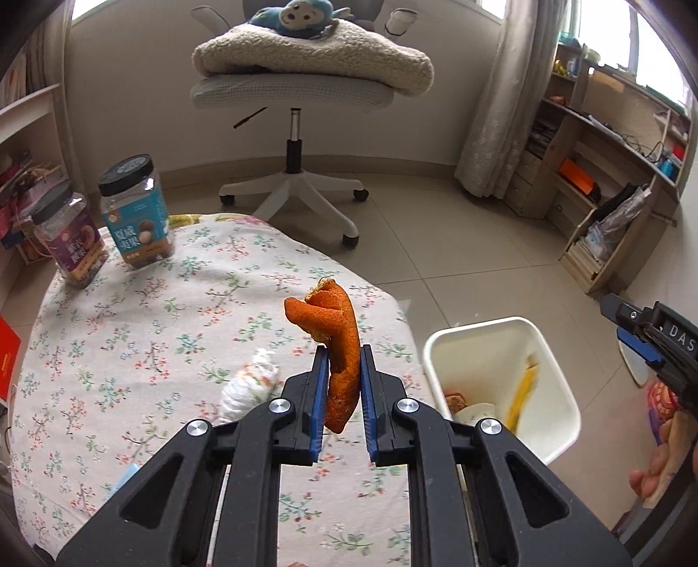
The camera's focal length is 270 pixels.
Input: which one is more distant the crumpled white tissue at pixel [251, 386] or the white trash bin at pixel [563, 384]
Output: The white trash bin.
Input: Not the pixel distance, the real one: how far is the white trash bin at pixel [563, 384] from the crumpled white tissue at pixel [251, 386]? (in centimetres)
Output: Around 41.6 cm.
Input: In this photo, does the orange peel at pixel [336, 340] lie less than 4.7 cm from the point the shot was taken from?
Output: No.
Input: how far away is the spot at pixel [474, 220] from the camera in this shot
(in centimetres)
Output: Around 109.5 cm.
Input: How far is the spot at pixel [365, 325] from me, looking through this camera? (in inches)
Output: Around 12.7 in.
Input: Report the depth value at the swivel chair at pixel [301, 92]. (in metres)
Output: Around 0.437 m.
